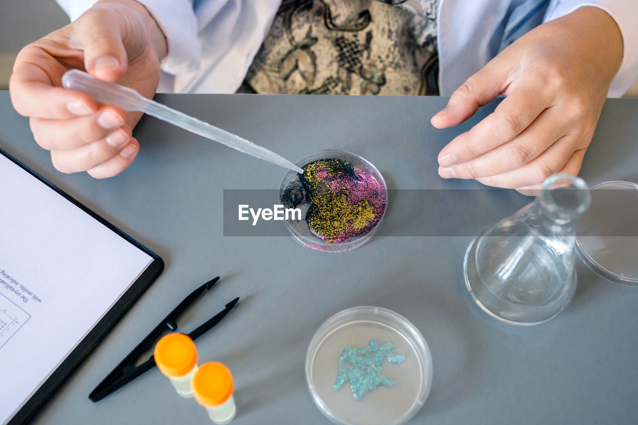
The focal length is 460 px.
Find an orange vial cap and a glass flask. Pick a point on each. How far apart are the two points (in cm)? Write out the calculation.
Orange vial cap: pixel (212, 384), depth ≈ 24.0 cm
Glass flask: pixel (530, 256), depth ≈ 32.7 cm
Difference in the image plane ≈ 21.4 cm
Depth difference = 32.7 - 24.0 = 8.7 cm
Total distance = sqrt(difference in the image plane^2 + depth difference^2) = sqrt(21.4^2 + 8.7^2) = 23.1 cm
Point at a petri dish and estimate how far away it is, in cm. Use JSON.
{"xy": [382, 396], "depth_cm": 29.8}
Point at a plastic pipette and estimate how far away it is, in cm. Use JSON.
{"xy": [165, 113], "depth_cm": 29.3}
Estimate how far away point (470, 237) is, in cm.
34.5
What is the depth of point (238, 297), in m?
0.323
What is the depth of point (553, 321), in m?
0.318
